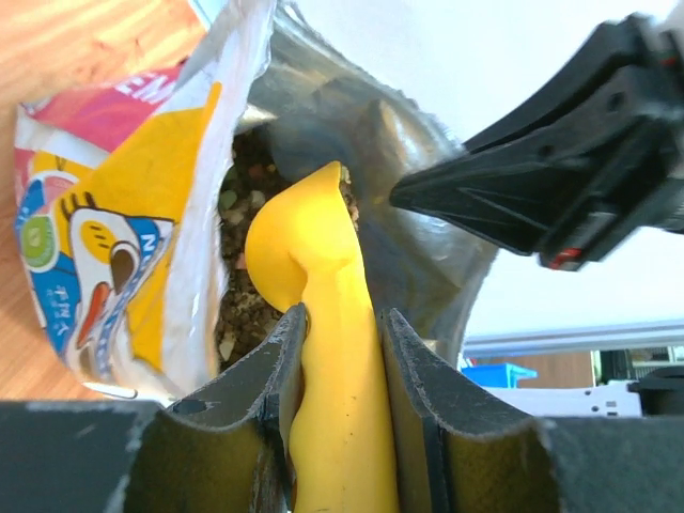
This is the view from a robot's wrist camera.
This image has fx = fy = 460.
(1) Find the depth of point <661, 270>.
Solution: 0.667 metres
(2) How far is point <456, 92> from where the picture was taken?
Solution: 0.581 metres
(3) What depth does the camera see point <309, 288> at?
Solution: 0.150 metres
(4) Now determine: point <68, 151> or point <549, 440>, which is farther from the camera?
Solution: Point <68, 151>
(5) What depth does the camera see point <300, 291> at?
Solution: 0.173 metres
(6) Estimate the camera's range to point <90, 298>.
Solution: 0.222 metres
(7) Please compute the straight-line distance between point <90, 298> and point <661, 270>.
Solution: 0.740 metres
